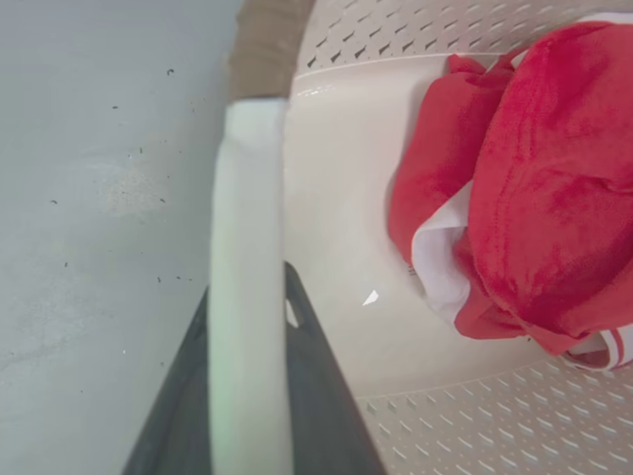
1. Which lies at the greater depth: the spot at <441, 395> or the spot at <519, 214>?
The spot at <441, 395>, I'd say.
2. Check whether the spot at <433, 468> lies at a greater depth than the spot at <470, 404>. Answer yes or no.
No.
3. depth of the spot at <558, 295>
Depth: 22.2 centimetres.
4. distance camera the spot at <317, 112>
Maybe 25.3 centimetres.
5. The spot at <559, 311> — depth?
The spot at <559, 311> sits about 22.0 centimetres away.
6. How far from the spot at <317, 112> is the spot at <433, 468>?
I'd say 21.1 centimetres.
